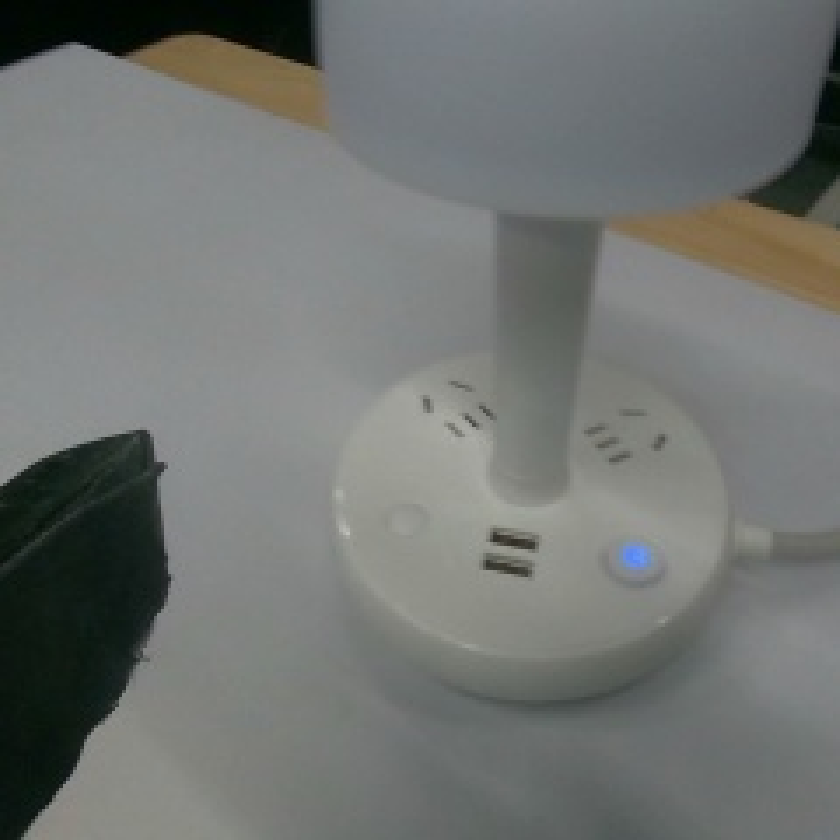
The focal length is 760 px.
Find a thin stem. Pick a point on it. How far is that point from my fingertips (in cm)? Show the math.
Where the fingertips would meet: at (514, 463), depth: about 11.2 cm
Thin stem: at (540, 351), depth: about 17.8 cm
Ahead = object depth - fingertip depth = 17.8 - 11.2 = 6.6 cm
Right of the fingertips: about 1.1 cm
Down from the fingertips: about -2.2 cm
Total distance = sqrt(ahead^2 + right^2 + down^2) = sqrt(6.6^2 + 1.1^2 + (-2.2)^2) = 7.0 cm
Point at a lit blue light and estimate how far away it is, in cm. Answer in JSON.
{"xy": [628, 561], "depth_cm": 20.0}
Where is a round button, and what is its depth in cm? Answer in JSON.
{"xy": [407, 523], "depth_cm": 21.3}
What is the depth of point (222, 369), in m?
0.300
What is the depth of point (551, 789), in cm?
19.2
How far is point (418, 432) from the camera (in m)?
0.236
